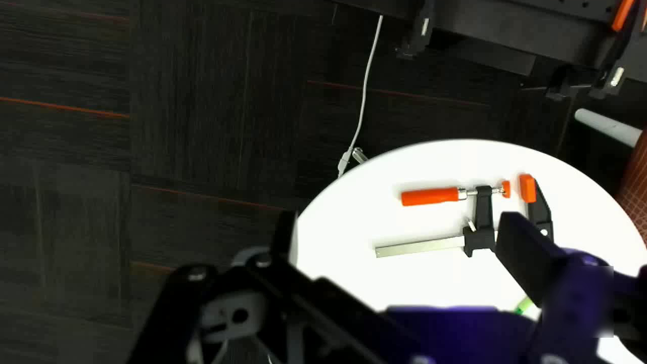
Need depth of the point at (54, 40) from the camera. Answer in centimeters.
It's about 127 centimeters away.

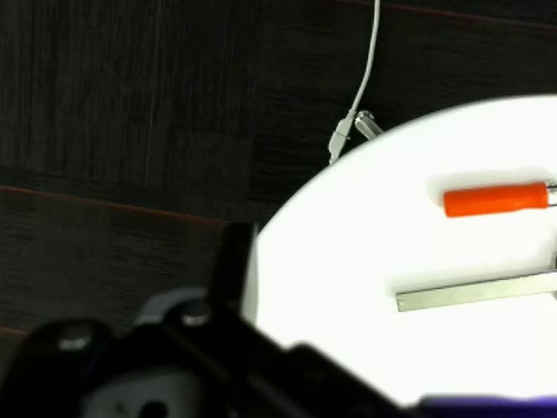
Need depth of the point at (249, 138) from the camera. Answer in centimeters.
It's about 132 centimeters away.

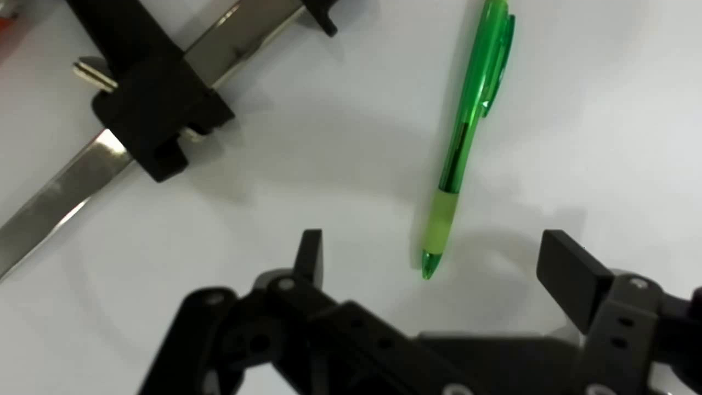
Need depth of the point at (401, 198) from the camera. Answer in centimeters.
It's about 19 centimeters away.

